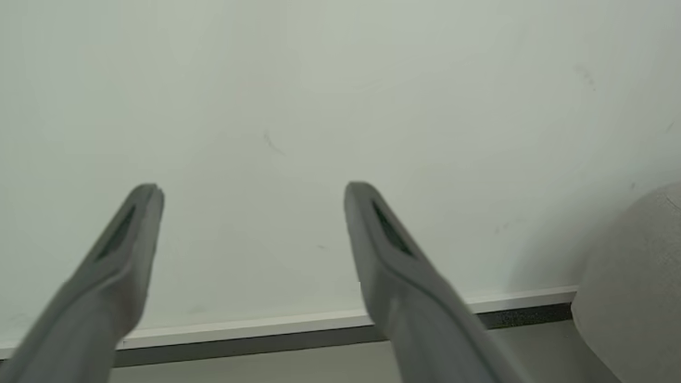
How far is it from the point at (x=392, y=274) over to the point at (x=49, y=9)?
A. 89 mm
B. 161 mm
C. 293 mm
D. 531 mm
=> D
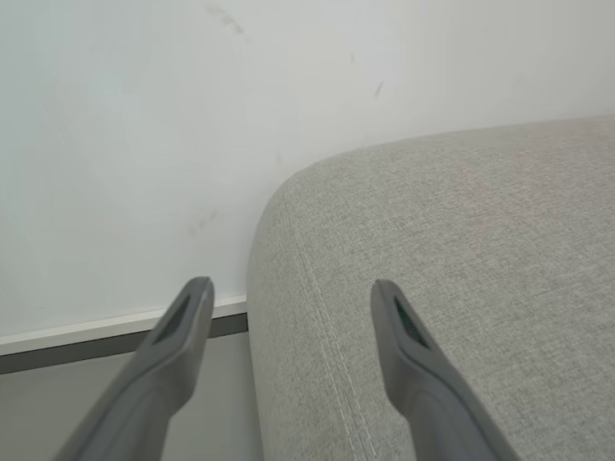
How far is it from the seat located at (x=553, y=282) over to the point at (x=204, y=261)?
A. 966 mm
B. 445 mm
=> B
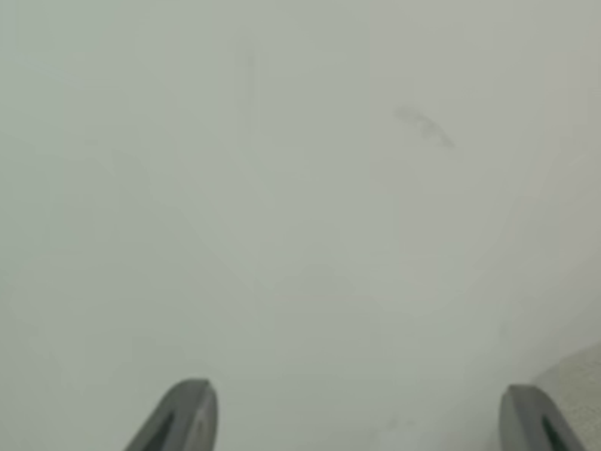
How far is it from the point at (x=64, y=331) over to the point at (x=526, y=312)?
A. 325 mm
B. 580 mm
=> A
